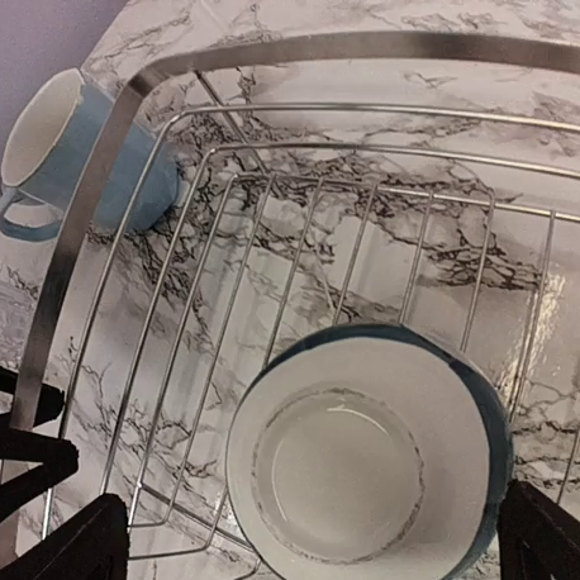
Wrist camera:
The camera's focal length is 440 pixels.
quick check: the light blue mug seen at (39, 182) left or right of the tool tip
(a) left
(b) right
(a)

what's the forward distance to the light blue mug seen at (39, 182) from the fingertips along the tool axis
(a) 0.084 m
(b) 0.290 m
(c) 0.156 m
(c)

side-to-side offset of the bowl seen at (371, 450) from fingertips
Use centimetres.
Right 1.8 cm.

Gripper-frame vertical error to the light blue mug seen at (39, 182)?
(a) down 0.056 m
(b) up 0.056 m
(b)

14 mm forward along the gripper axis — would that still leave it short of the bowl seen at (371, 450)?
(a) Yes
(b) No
(a)

